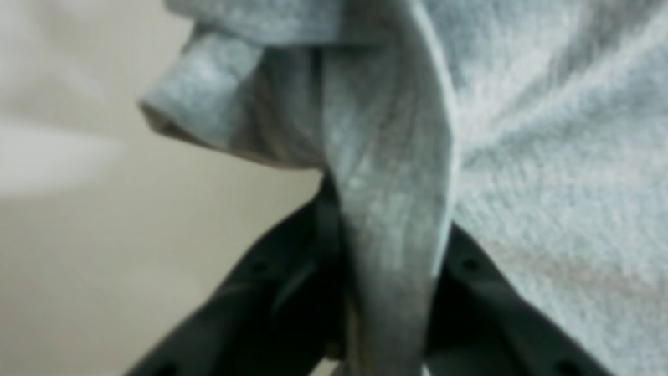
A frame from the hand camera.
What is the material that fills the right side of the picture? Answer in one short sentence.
It is a light grey-blue piece of cloth.
Which lies at the greater depth: the surface at (560, 296) or the surface at (92, 133)? Format: JSON
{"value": "surface at (92, 133)"}
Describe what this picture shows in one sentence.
A blurry close-up shows black gripper fingers at the bottom holding a fold of light grey-blue fabric, with a pale beige surface on the left.
Please give distance of the point located at (387, 250) from the surface at (515, 4). Measure in centimeters. Format: JSON
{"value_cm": 7.8}
Tell me how far into the scene the surface at (531, 28) sits, measured from the camera. Measure in centimeters. Format: JSON
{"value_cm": 12.2}
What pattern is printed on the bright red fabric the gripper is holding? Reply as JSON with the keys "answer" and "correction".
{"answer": null, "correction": "The fabric is not bright red; it is a light grey-blue, and no printed pattern is visible on it."}
which is deeper the surface at (84, 28) or the point located at (387, 250)
Format: JSON
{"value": "surface at (84, 28)"}
